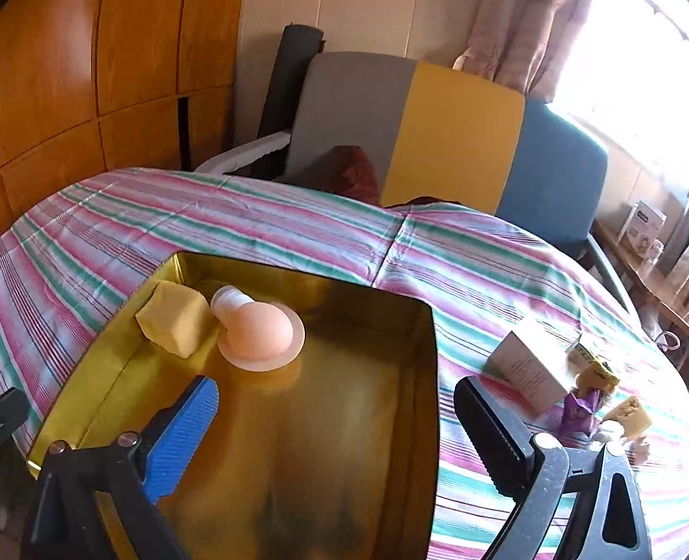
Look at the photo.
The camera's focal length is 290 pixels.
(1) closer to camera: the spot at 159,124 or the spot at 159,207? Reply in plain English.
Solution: In the depth comparison of the spot at 159,124 and the spot at 159,207, the closer one is the spot at 159,207.
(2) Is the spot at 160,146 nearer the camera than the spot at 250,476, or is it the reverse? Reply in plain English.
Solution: Between the spot at 160,146 and the spot at 250,476, the one more in the foreground is the spot at 250,476.
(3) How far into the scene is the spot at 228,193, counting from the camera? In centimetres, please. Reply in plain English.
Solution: Seen from the camera, the spot at 228,193 lies at a depth of 49.1 centimeters.
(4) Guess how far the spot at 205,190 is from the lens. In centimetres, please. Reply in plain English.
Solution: In camera coordinates, the spot at 205,190 has a depth of 49.9 centimeters.
